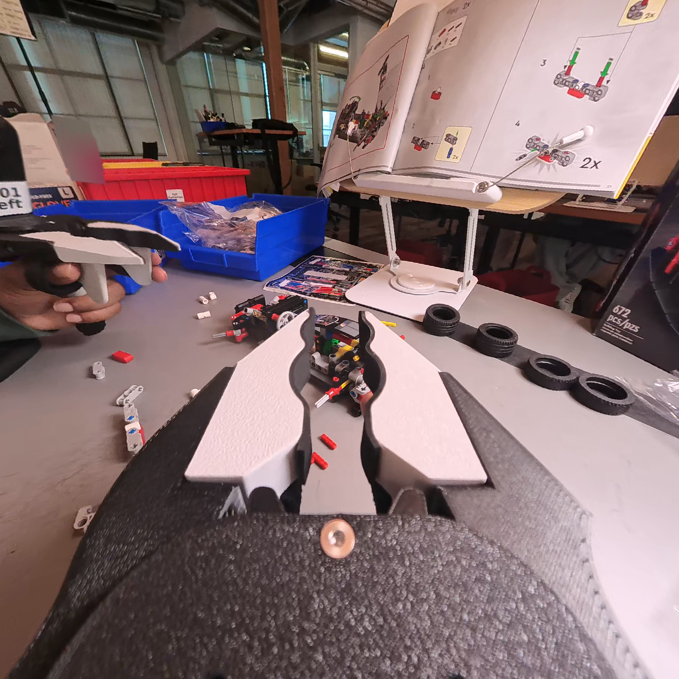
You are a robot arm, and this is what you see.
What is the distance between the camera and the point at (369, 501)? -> The camera sees the point at (369, 501) at a depth of 191 mm.
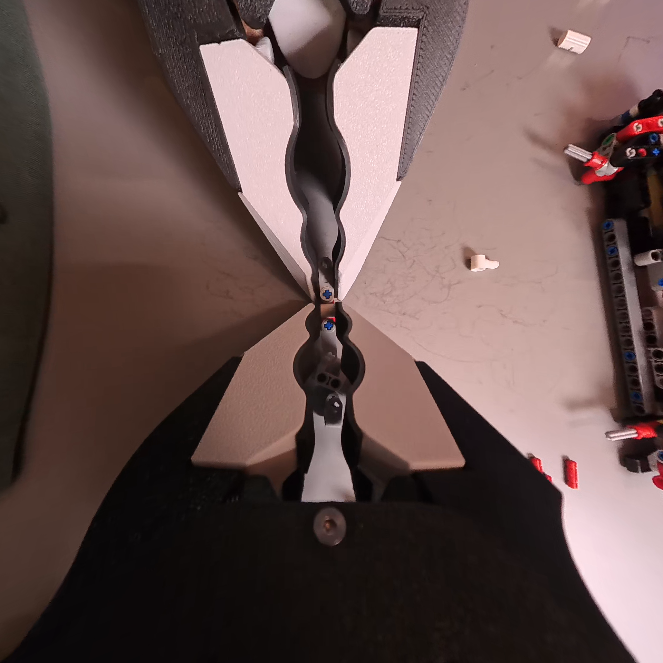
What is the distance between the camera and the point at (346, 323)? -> The camera sees the point at (346, 323) at a depth of 119 mm.
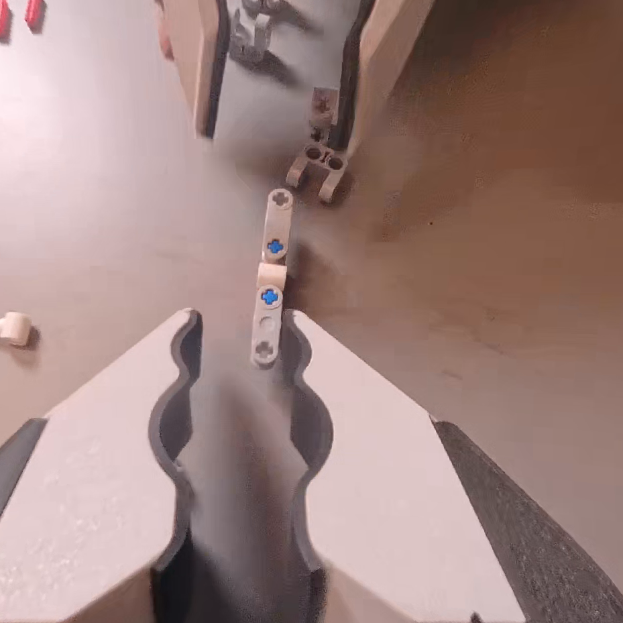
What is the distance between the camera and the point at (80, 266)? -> The camera sees the point at (80, 266) at a depth of 168 mm.
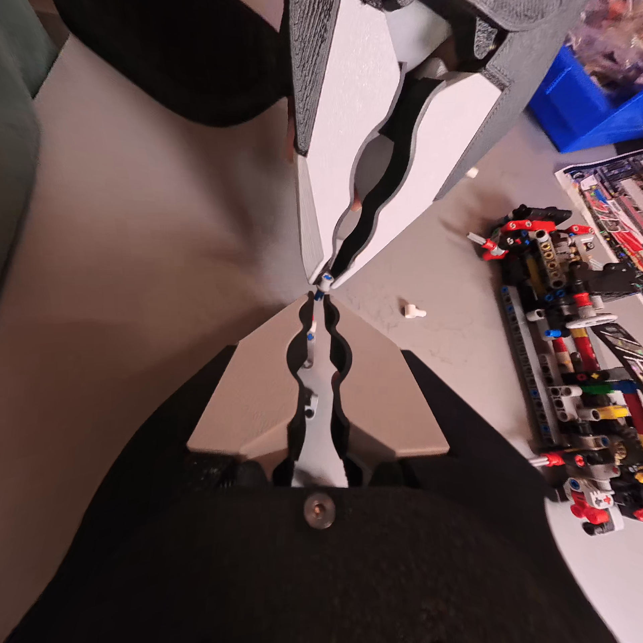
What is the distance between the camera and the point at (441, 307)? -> The camera sees the point at (441, 307) at a depth of 209 mm.
